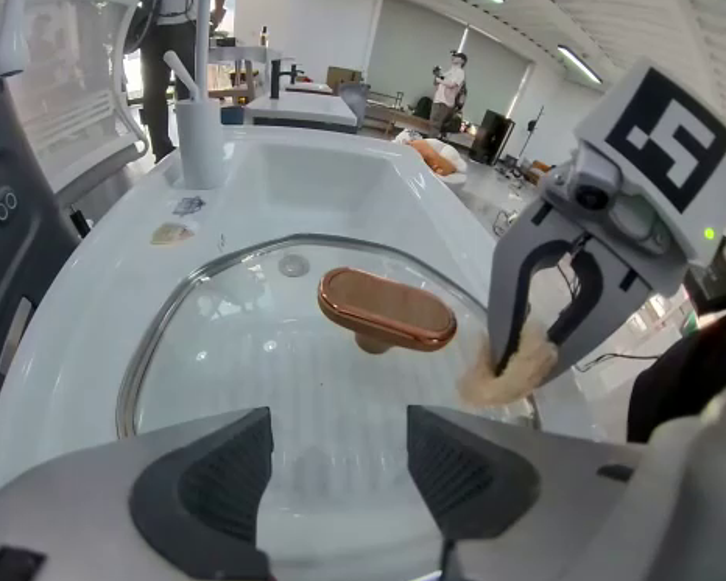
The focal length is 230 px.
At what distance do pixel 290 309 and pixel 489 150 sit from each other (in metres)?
4.723

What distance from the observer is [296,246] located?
25.1cm

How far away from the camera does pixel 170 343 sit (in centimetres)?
14.4

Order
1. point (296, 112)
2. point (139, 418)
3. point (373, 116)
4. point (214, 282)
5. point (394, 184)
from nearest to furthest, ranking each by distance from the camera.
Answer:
1. point (139, 418)
2. point (214, 282)
3. point (394, 184)
4. point (296, 112)
5. point (373, 116)

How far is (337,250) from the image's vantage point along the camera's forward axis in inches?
10.68

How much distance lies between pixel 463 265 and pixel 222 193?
331mm

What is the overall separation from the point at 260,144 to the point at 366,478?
560 mm

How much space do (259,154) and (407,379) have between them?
0.491m

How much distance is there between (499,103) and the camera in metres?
3.550

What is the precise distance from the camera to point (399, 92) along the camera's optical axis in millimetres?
3376

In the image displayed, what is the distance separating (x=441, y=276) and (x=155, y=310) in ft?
0.927

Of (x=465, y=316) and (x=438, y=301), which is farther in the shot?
(x=465, y=316)

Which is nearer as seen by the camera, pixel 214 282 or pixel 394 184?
pixel 214 282

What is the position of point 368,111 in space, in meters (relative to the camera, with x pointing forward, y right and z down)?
(3.181, 0.153, -2.827)

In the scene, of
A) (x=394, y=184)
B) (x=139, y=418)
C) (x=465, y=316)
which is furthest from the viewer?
(x=394, y=184)

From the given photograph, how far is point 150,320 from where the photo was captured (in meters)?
0.137

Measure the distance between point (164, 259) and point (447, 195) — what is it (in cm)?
43.4

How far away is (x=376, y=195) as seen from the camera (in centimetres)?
52.4

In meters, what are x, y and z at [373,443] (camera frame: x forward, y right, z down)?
(0.166, 0.010, 0.120)

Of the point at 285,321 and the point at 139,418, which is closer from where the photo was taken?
the point at 139,418

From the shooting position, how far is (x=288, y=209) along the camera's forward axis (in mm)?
513

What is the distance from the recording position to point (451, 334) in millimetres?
120

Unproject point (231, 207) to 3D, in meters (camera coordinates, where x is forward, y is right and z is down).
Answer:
(0.289, -0.184, -0.119)
